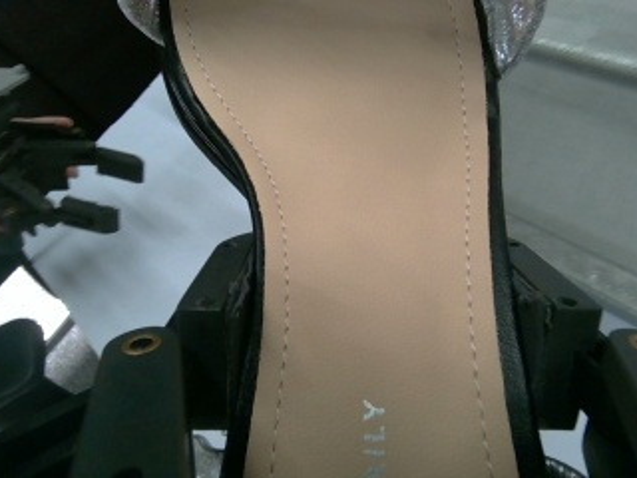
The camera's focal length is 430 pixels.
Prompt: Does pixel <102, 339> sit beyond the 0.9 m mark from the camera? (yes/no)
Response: No

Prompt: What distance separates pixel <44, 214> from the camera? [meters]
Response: 0.312 m

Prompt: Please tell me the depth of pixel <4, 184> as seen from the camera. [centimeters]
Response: 31.7 cm

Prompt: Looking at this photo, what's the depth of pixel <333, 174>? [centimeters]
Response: 8.0 cm

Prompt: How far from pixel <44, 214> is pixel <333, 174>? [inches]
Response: 12.0 in

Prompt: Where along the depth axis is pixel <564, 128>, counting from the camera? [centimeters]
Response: 33.6 cm

